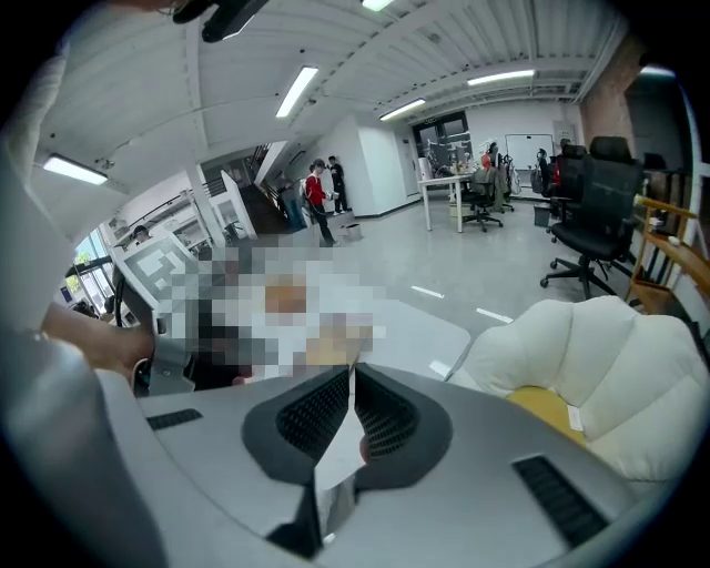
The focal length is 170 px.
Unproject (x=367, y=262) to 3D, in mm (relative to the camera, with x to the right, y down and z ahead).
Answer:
(166, -229, 2044)

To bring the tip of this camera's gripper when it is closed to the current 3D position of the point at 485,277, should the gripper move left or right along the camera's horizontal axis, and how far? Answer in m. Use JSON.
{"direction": "right", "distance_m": 1.087}

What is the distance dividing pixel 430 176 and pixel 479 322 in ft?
7.20

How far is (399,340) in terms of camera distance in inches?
17.49

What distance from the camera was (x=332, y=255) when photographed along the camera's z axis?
2592 millimetres

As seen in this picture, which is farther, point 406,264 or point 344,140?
point 344,140

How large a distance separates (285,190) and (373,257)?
3.23 metres

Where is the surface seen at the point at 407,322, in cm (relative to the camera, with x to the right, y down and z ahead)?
(16.3, 12.7, 49.1)

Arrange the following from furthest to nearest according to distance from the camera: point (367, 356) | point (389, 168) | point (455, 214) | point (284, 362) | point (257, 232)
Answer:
point (257, 232), point (389, 168), point (455, 214), point (284, 362), point (367, 356)

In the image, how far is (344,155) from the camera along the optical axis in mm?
3885

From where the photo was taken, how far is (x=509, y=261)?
1.24m

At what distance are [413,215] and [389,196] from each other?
121.6 centimetres

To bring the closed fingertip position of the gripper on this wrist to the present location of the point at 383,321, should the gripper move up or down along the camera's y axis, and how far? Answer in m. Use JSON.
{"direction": "down", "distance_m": 0.077}

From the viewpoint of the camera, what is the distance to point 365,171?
3.78 metres

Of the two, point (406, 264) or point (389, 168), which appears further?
point (389, 168)

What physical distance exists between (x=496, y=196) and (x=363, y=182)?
10.554ft

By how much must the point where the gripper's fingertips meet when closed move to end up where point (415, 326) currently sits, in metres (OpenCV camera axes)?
(0.188, 0.082, 0.362)

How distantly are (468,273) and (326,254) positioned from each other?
2.07m

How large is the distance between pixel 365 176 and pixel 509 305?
4.19 m

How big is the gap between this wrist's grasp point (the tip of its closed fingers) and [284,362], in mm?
474

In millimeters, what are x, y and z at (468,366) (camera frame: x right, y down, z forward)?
(379, 284, 455)

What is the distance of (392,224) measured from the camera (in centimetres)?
330.7

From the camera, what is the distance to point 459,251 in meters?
1.66

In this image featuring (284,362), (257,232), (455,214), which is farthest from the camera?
(257,232)

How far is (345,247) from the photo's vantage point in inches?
108.02

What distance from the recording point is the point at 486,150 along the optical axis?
5.032 ft

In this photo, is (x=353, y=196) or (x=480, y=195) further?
(x=353, y=196)
